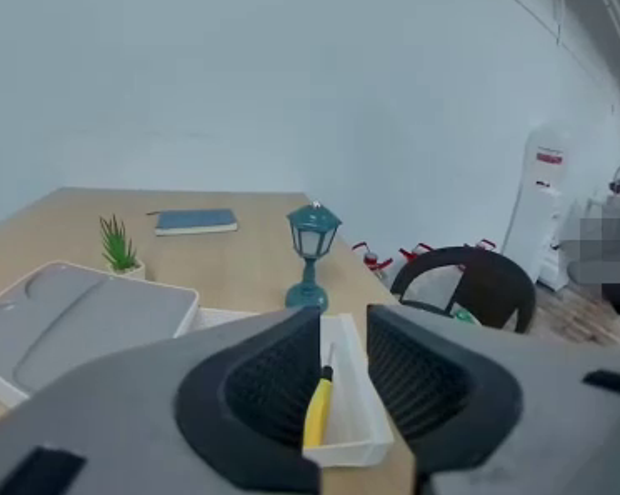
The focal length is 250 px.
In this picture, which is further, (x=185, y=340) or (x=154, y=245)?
(x=154, y=245)

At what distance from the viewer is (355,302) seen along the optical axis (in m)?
0.473

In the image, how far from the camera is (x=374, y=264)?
1.111 m

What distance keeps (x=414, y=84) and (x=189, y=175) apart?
1075 mm

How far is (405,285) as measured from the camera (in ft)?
3.398

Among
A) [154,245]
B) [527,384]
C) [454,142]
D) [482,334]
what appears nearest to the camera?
[527,384]

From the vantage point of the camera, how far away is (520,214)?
1572 mm

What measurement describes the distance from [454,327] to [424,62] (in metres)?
1.300

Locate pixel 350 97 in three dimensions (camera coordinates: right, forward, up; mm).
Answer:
(163, 903, 618)

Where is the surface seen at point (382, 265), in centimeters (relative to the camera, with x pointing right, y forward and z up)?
(30.9, 107.2, -8.6)

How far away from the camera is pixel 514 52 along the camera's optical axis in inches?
38.24

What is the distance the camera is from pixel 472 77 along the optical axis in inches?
39.00

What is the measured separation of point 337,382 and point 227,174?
840 millimetres

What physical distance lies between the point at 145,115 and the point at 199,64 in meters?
0.269

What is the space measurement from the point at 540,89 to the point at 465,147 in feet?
3.344

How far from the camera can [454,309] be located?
3.294 feet

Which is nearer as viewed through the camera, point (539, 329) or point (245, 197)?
point (245, 197)

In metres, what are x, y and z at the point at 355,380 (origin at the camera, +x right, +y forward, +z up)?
(0.046, 0.266, -0.146)

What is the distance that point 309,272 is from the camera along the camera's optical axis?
424mm

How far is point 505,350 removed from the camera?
0.062 metres

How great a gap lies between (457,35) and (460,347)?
1530 millimetres

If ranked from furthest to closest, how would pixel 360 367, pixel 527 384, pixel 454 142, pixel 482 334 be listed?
pixel 454 142 → pixel 360 367 → pixel 482 334 → pixel 527 384

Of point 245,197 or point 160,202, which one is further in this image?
point 245,197
